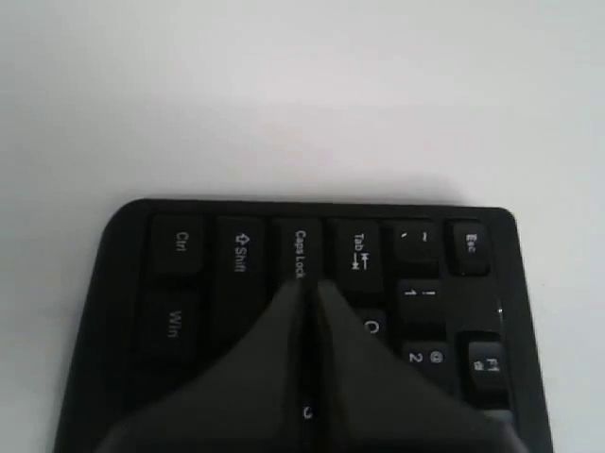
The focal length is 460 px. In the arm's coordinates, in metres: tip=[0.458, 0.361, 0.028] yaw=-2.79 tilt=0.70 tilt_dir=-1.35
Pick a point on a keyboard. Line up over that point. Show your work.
Keyboard: pixel (189, 256)
Going straight down, the gripper lands at: (290, 345)
Error right in the picture ≈ -0.034 m
Error up in the picture ≈ 0.024 m
Picture right, in the arm's axes = (cos(yaw), sin(yaw)) = (cos(-2.79), sin(-2.79)) = (-0.939, -0.344)
Picture up, in the arm's axes = (-sin(yaw), cos(yaw)) = (0.344, -0.939)
Move = error right · picture right + error up · picture up = -0.034 · (-0.939, -0.344) + 0.024 · (0.344, -0.939) = (0.040, -0.011) m
Goal = tip + move = (0.458, 0.361) + (0.040, -0.011) = (0.498, 0.350) m
Length of the move = √(0.040² + (-0.011)²) = 0.041 m
Already lined up (within 0.02 m)? 0.041 ≥ 0.02, so no
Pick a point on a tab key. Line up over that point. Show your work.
Tab key: pixel (357, 248)
Going straight down, the gripper lands at: (290, 345)
Error right in the picture ≈ 0.019 m
Error up in the picture ≈ 0.029 m
Picture right, in the arm's axes = (cos(yaw), sin(yaw)) = (cos(-2.79), sin(-2.79)) = (-0.939, -0.344)
Picture up, in the arm's axes = (-sin(yaw), cos(yaw)) = (0.344, -0.939)
Move = error right · picture right + error up · picture up = 0.019 · (-0.939, -0.344) + 0.029 · (0.344, -0.939) = (-0.008, -0.034) m
Goal = tip + move = (0.458, 0.361) + (-0.008, -0.034) = (0.450, 0.327) m
Length of the move = √((-0.008)² + (-0.034)²) = 0.035 m
Already lined up (within 0.02 m)? 0.035 ≥ 0.02, so no
